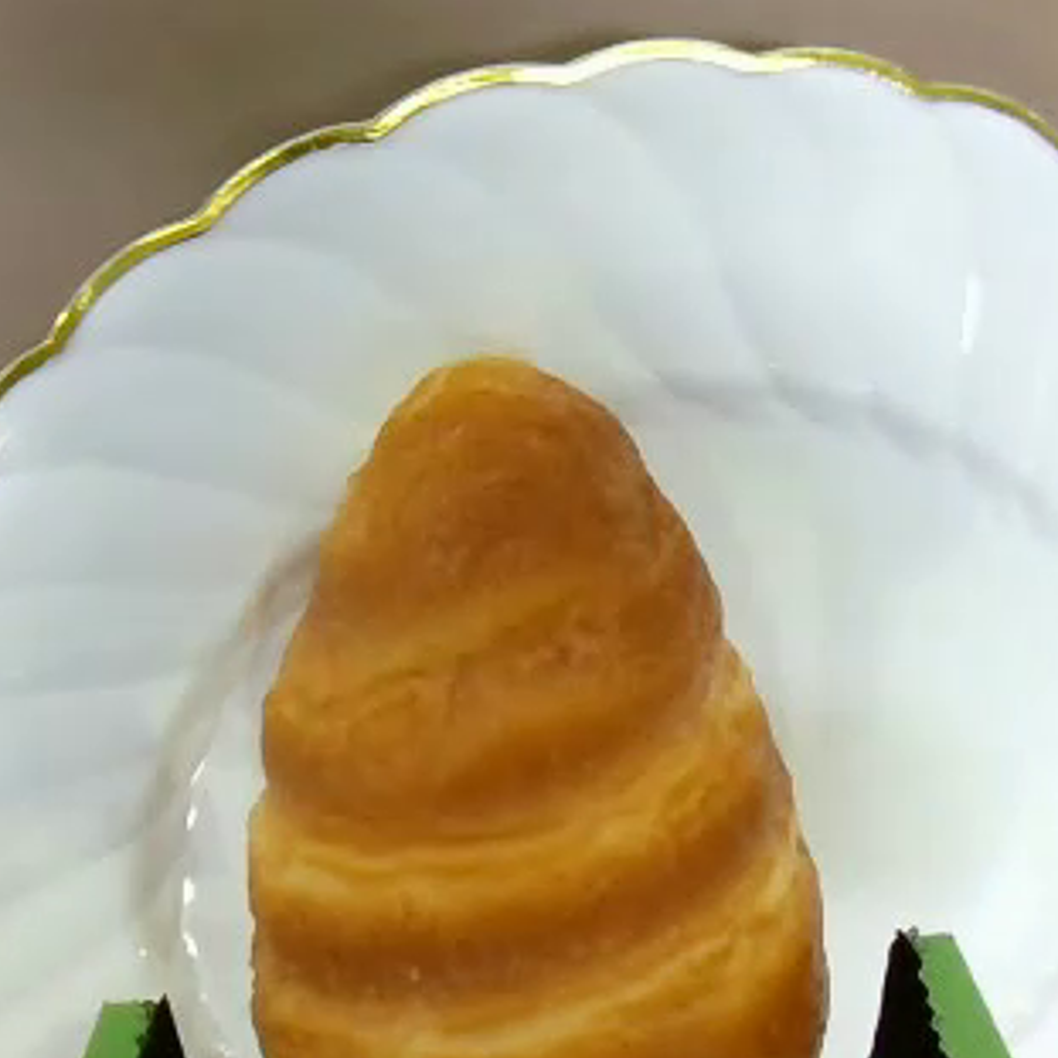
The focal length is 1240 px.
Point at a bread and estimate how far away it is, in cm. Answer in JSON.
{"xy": [532, 848], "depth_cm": 11.8}
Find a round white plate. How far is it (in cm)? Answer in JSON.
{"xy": [1046, 573], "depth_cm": 14.5}
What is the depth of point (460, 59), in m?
0.12
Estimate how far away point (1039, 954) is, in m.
0.17
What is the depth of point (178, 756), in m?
0.15
